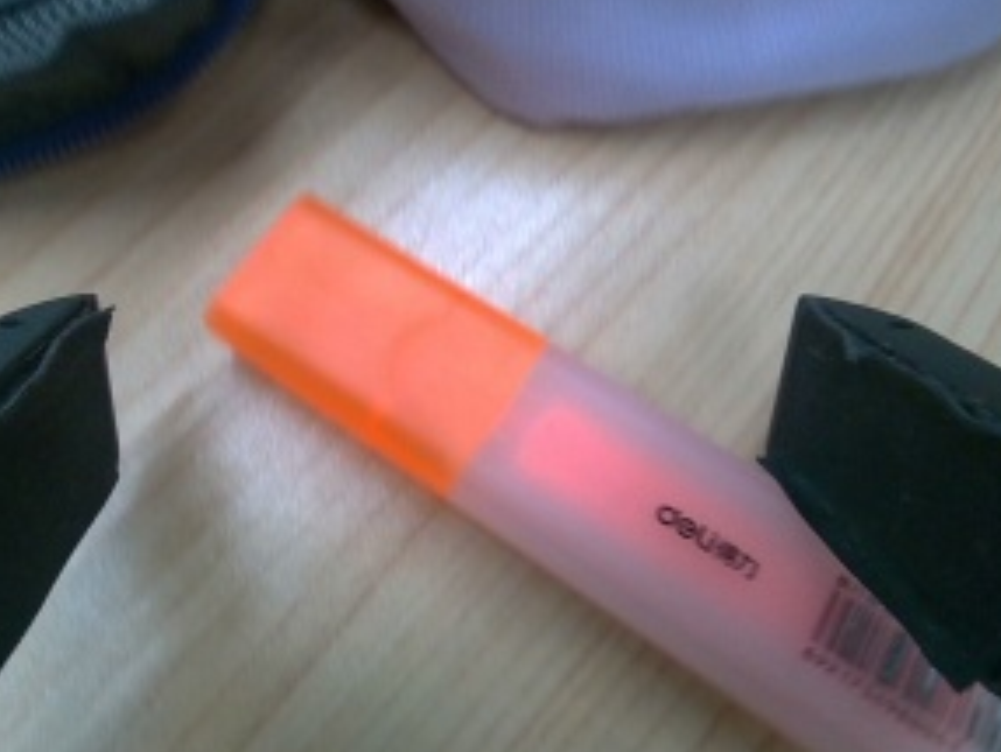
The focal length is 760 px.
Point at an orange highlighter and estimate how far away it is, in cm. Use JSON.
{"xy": [638, 508], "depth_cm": 9.0}
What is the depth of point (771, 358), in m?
0.11
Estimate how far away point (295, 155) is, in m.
0.12
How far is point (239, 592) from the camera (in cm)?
10.2
